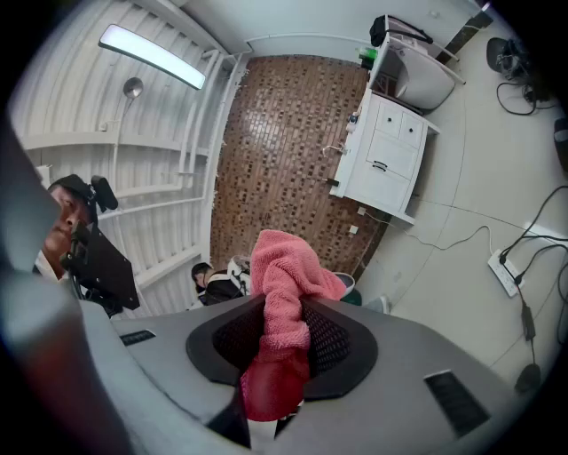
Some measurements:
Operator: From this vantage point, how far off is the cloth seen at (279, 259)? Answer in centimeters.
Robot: 10.8 centimeters
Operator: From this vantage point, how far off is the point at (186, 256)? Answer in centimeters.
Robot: 221.4 centimeters
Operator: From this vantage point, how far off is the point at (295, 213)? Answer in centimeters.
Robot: 179.6 centimeters
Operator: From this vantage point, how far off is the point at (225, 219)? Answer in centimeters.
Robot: 210.7 centimeters
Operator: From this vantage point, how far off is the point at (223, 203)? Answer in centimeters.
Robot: 204.1 centimeters
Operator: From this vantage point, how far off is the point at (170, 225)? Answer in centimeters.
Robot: 186.7 centimeters
